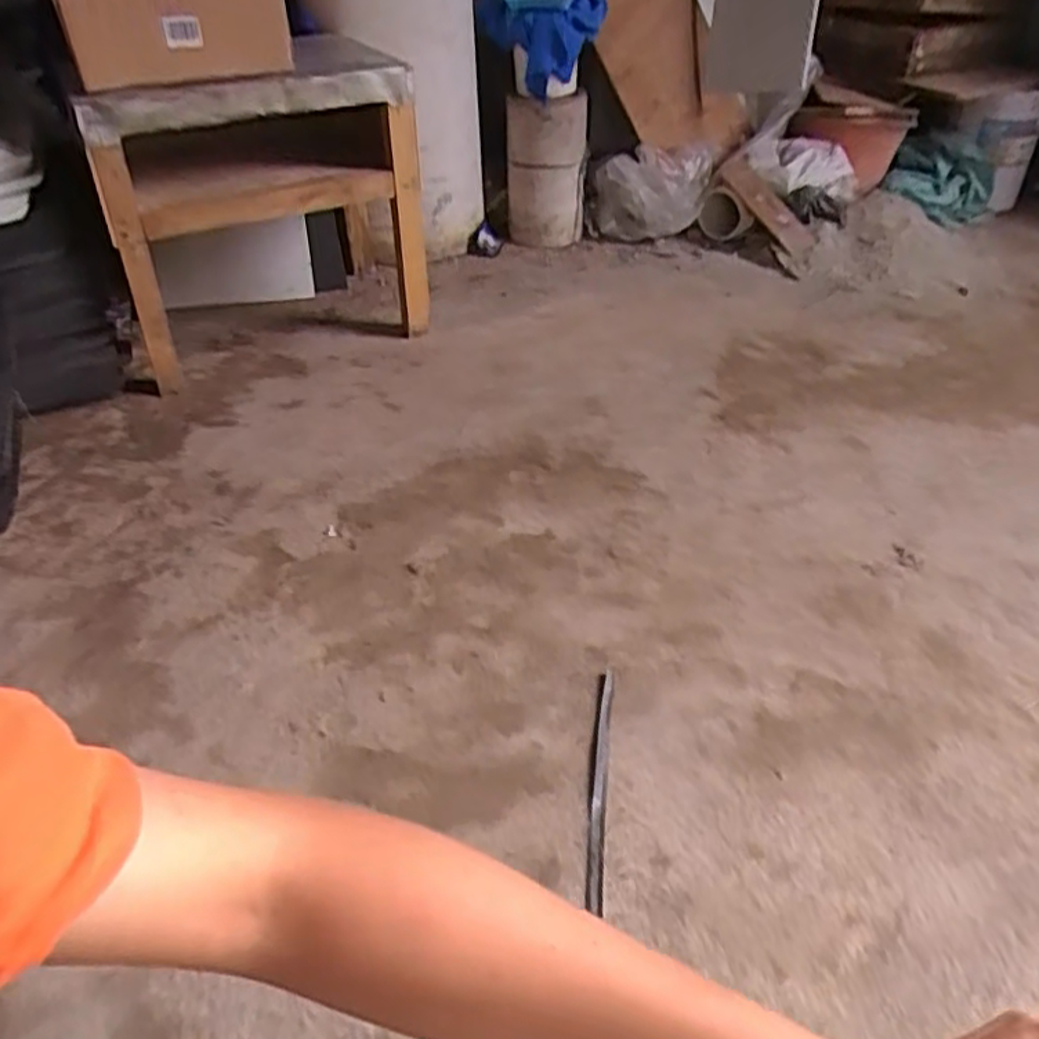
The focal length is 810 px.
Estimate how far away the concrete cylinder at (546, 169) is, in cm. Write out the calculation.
Edge pixels: (550, 99), (550, 248)
True size ~ 27.8 cm
Size in the image = 248 - 99 = 149 px
Depth = focal length * true size / size in the image = 810 * 27.8 / 149 = 151.1 cm
